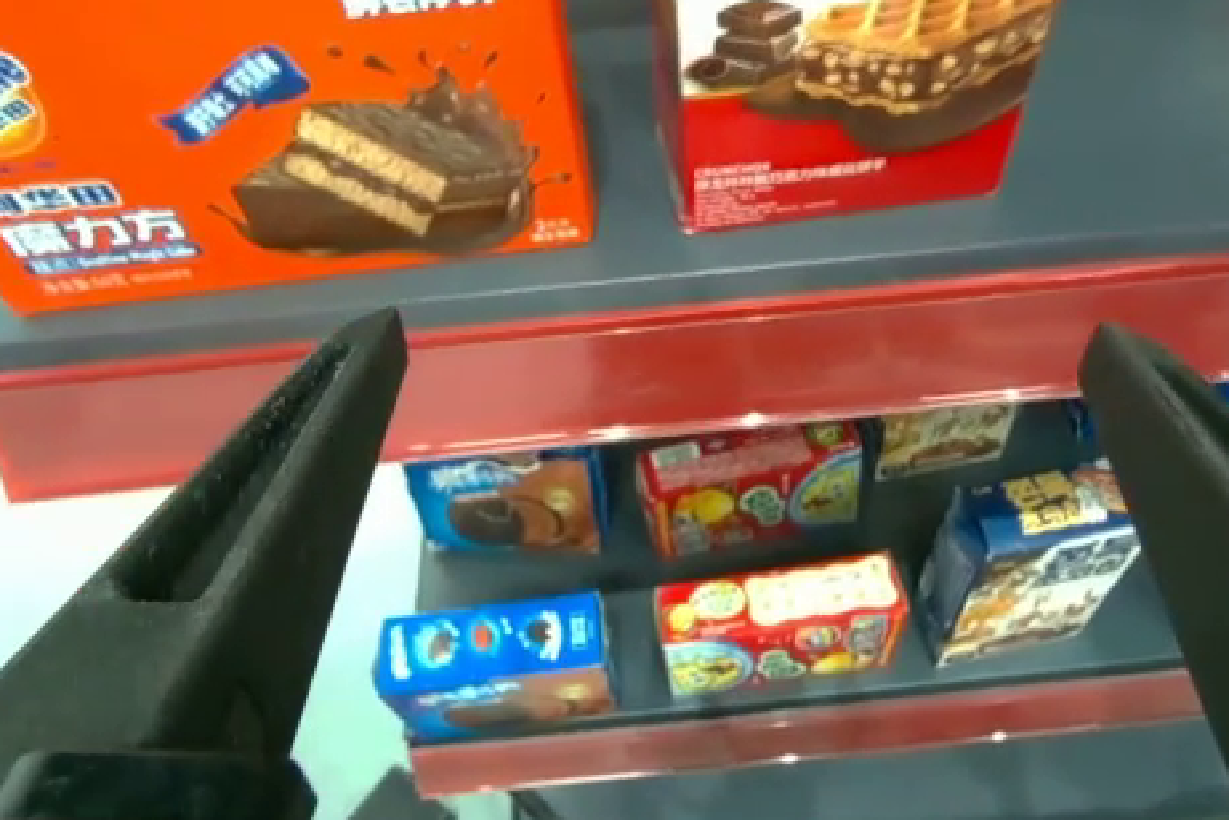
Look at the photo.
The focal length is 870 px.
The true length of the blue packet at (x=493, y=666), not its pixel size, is 13.5 cm.
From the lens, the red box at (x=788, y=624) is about 51.9 cm away.
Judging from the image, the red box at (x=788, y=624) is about 14.7 cm long.
